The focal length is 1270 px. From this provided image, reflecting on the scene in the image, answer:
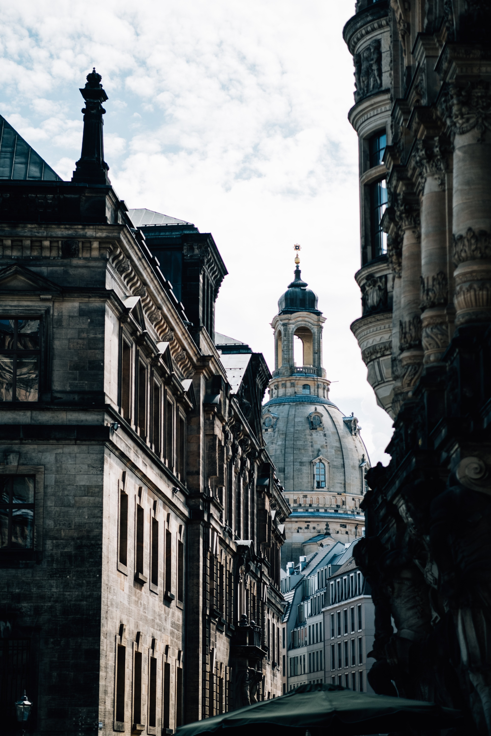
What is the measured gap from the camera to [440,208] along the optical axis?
2912cm

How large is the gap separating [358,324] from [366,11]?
10496 mm

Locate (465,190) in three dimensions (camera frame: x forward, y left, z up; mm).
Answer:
(25812, -4487, 3619)

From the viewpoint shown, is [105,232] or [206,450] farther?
[206,450]

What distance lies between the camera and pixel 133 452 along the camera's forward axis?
139 ft

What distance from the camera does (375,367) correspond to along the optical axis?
4138 cm

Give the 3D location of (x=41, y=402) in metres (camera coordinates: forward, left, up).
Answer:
(38.03, 6.11, -1.04)

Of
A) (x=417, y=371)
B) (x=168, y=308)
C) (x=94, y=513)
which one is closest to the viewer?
(x=417, y=371)

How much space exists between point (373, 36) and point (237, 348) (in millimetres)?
38475

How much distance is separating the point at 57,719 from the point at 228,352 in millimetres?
44568

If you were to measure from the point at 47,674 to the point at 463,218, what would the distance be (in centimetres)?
1832

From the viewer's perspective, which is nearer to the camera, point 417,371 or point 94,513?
point 417,371

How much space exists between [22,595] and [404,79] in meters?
18.4

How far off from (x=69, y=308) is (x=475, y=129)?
16453mm

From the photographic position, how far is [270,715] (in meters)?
19.7

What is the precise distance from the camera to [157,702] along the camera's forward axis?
1781 inches

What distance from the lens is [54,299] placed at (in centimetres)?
3888

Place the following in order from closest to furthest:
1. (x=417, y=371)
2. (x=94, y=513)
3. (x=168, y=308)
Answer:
(x=417, y=371) → (x=94, y=513) → (x=168, y=308)

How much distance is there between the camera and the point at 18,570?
120 ft

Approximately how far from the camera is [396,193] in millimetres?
33875

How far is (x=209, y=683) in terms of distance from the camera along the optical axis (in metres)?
54.2

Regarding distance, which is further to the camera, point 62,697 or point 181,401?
point 181,401

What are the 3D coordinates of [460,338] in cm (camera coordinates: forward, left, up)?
(2345, -397, 54)
